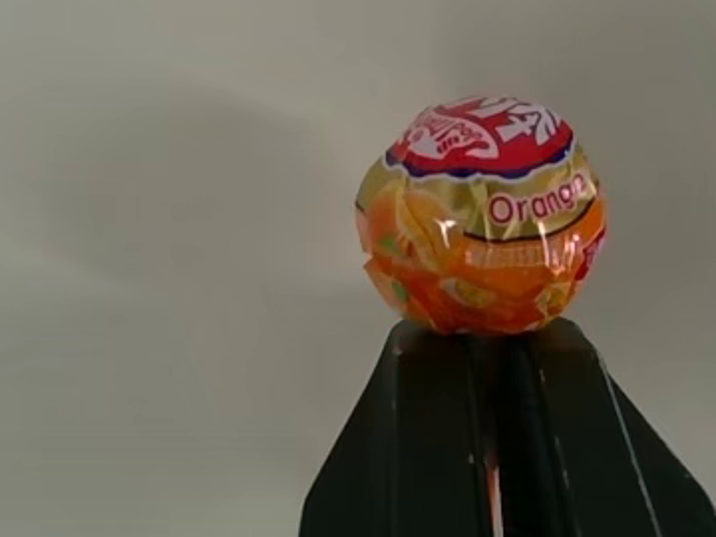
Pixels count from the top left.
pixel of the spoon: spoon not visible
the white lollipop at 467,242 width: no white lollipop visible
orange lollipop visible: yes
